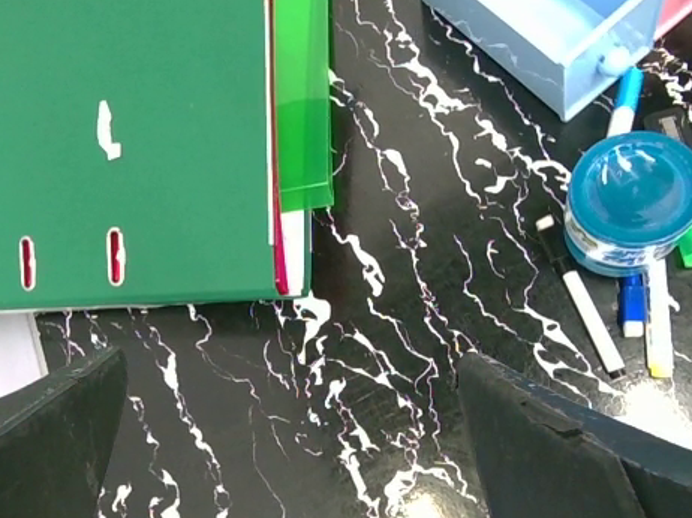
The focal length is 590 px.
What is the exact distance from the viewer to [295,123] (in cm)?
48.0

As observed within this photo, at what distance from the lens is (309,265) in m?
0.447

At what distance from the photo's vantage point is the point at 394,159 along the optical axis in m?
0.456

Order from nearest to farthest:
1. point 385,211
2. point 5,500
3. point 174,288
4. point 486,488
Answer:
point 5,500 → point 486,488 → point 174,288 → point 385,211

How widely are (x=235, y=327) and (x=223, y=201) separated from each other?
0.114 meters

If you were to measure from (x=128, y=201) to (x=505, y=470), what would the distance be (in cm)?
34.6

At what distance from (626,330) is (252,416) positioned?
0.258 meters

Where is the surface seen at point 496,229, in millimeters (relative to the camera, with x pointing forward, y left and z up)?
(419, -104, 20)

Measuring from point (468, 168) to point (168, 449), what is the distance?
31.0cm

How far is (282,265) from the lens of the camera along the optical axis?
0.379 meters

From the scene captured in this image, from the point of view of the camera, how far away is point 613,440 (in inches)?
3.58

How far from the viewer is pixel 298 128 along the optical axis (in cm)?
47.8

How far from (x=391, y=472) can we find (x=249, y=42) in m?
0.301

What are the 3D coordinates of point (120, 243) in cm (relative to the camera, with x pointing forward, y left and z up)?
(39.9, 15.8, 1.1)

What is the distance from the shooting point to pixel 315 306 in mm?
438

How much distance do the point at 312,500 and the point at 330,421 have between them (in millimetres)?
56

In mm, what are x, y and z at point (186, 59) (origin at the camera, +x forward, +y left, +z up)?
(398, 109, 137)

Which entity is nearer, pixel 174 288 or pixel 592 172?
pixel 592 172

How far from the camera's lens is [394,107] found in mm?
470

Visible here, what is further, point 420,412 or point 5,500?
point 420,412

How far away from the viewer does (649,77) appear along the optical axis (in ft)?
1.385

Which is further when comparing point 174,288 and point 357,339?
point 357,339

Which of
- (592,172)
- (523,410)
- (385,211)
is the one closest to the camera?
(523,410)
